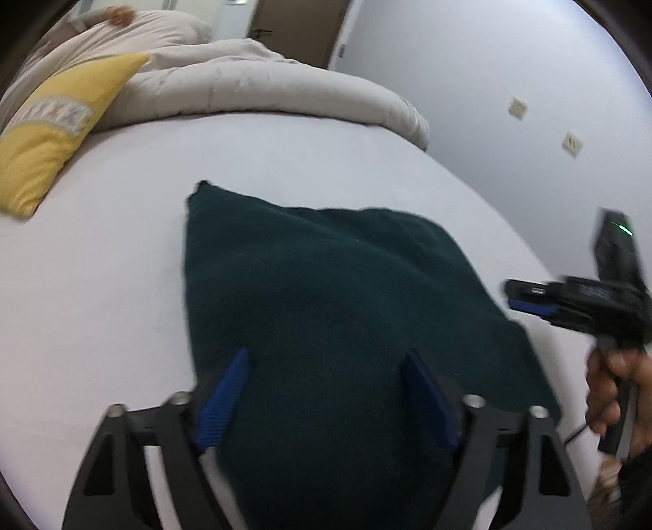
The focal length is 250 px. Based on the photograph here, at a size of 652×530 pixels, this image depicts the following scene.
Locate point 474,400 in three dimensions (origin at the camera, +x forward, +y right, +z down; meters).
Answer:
(0.072, 0.054, 0.043)

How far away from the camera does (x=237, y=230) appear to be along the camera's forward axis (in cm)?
16.3

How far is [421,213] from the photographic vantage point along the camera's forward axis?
13.52 inches

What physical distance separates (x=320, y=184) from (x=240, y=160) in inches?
5.07

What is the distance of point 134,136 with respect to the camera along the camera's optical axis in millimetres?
333

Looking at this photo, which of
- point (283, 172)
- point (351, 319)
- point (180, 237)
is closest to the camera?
point (351, 319)

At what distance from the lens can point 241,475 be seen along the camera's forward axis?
0.09m

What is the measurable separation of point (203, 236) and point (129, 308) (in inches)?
3.35

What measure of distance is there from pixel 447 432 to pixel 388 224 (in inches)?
7.11

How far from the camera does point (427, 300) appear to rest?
0.17 m

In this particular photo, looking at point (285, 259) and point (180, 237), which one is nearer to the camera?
point (285, 259)

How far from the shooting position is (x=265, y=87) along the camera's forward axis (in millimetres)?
461

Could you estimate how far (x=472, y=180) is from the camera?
112.8 centimetres

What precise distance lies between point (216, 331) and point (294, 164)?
0.30 m

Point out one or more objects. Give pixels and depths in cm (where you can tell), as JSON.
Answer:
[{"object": "white sheet", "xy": [102, 285]}, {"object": "yellow pillow", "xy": [53, 143]}, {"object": "dark green garment", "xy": [326, 326], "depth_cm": 13.2}]

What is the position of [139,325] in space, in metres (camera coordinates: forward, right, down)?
(0.147, -0.137, 0.033)

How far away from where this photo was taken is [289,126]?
46.8 cm

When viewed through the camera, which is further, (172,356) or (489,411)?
(172,356)
